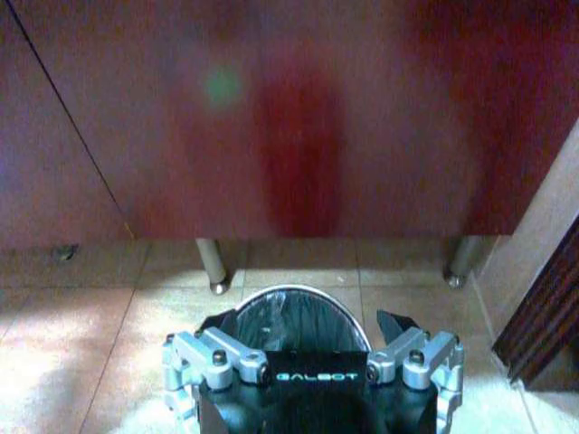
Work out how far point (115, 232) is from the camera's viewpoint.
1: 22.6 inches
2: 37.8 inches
1
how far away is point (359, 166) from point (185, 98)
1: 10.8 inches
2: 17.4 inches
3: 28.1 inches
1
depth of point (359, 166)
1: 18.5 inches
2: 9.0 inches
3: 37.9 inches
1
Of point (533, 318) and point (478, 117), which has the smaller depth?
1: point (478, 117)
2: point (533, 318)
1
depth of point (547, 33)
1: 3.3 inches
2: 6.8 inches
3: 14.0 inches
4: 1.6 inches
3
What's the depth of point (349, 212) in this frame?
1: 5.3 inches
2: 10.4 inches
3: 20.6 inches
3
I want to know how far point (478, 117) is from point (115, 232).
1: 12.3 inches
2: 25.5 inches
2
